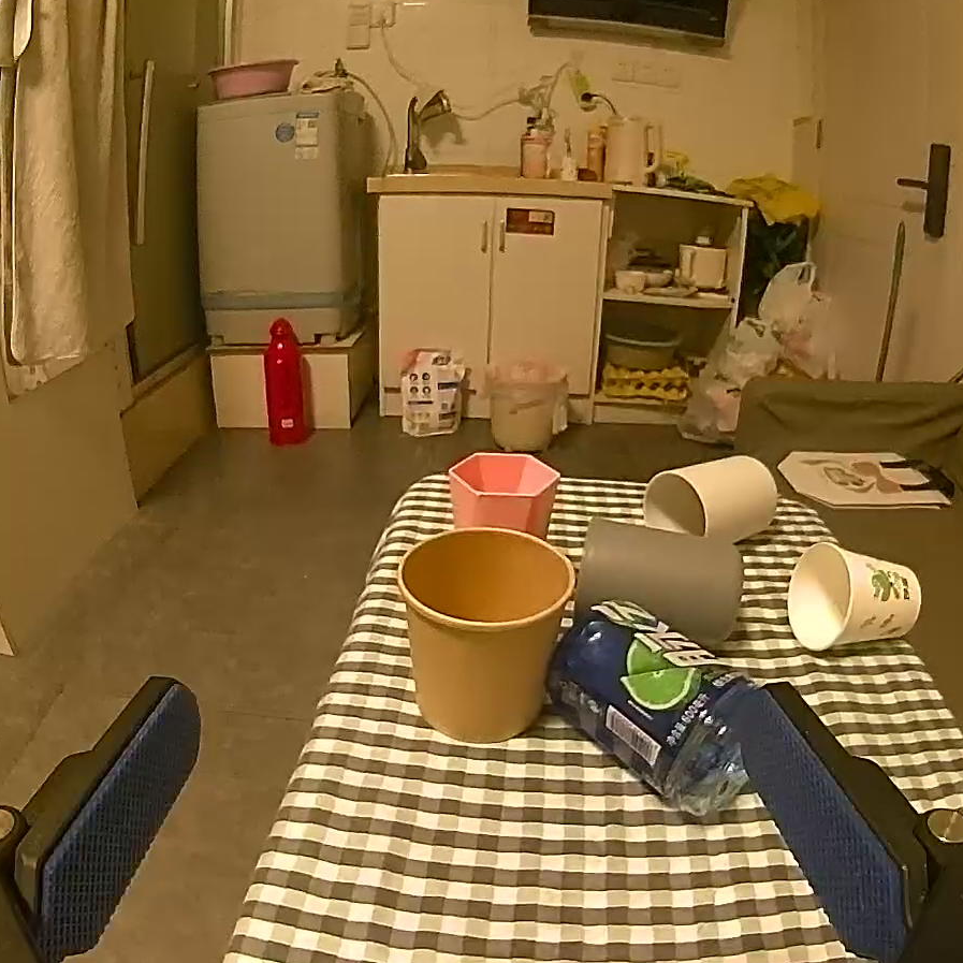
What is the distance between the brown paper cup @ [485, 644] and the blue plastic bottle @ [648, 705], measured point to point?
3.2 inches

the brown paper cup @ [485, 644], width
2.9 inches wide.

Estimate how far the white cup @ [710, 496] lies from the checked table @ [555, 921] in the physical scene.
It's about 13.0 inches.

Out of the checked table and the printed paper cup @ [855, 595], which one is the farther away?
The printed paper cup is the farther one.

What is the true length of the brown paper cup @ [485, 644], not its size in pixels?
4.6 inches.

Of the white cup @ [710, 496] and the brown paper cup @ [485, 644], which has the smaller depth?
The brown paper cup, by the look of it.

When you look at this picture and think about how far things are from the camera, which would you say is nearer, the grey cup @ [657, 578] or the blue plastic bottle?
Going with the blue plastic bottle.

